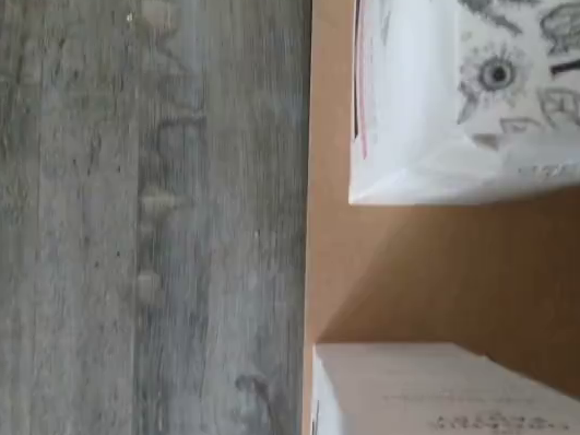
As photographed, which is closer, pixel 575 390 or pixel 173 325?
pixel 575 390

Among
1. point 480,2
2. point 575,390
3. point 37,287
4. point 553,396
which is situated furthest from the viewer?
point 37,287

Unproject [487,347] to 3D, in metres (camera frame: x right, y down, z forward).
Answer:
(0.091, 0.059, 0.303)

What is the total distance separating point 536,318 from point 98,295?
0.758 ft

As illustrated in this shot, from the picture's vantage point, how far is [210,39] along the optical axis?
383 millimetres

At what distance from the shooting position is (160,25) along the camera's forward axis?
1.253 ft

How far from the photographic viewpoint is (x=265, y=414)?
374 mm

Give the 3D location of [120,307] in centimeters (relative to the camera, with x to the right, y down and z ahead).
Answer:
(-9.5, 5.1, 37.2)

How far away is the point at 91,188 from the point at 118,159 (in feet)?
0.07

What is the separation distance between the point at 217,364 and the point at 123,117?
0.493ft

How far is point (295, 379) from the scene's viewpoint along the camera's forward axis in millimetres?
376

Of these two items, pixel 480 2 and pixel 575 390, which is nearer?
pixel 480 2

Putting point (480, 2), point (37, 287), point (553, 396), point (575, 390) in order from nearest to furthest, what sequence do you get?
point (480, 2) → point (553, 396) → point (575, 390) → point (37, 287)

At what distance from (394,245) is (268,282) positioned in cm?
9.7

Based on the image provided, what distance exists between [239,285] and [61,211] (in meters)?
0.11

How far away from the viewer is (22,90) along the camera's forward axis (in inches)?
14.76

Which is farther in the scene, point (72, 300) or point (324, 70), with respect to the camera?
point (72, 300)

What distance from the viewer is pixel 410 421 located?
150 mm

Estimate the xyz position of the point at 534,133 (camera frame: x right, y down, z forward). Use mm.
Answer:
(47, -16, 127)

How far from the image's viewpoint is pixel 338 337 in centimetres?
30.6

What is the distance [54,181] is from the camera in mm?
373

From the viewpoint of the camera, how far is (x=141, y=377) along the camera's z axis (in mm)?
371

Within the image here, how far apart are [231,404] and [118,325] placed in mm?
78
